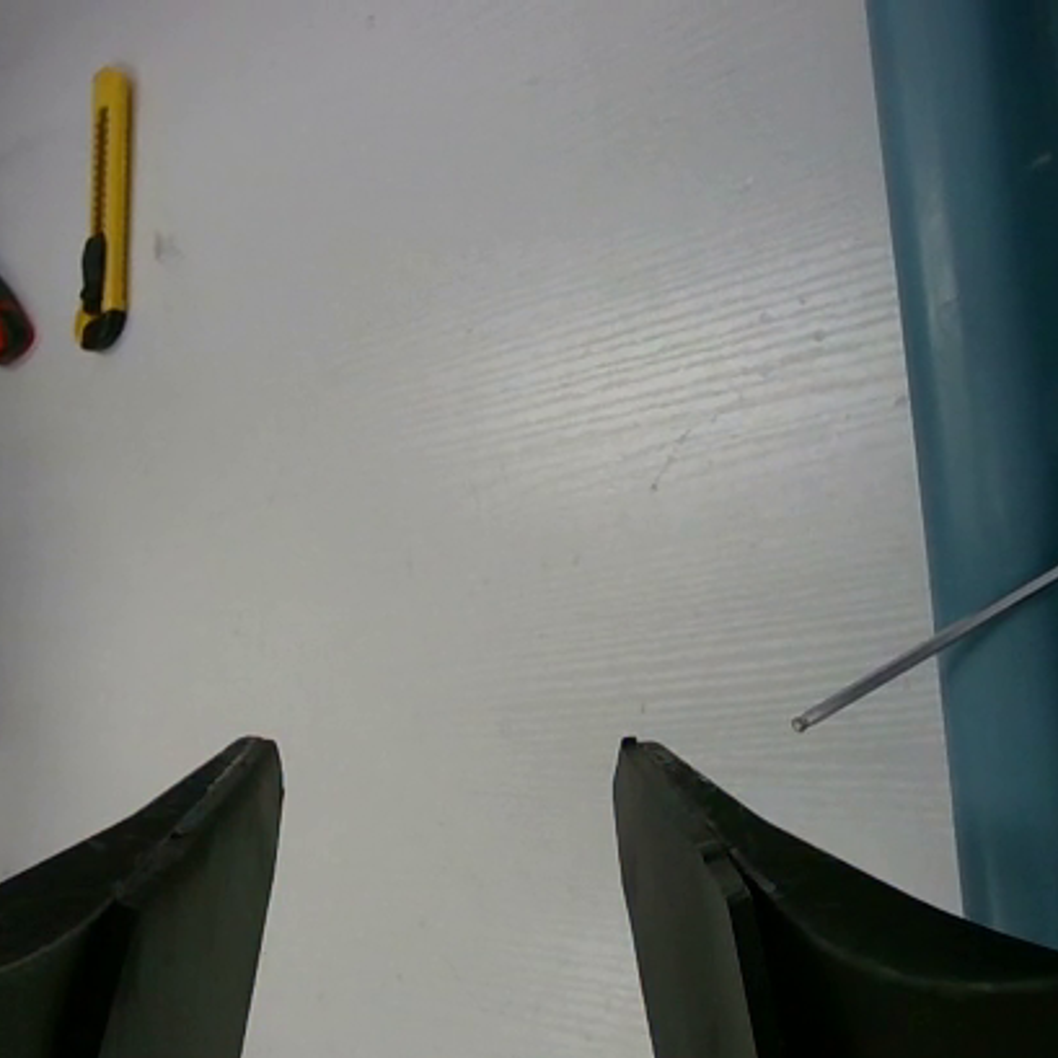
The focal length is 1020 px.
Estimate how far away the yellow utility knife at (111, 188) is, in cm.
45.8
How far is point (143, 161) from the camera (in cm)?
46.3
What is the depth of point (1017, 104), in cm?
17.7
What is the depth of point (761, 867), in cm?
9.2
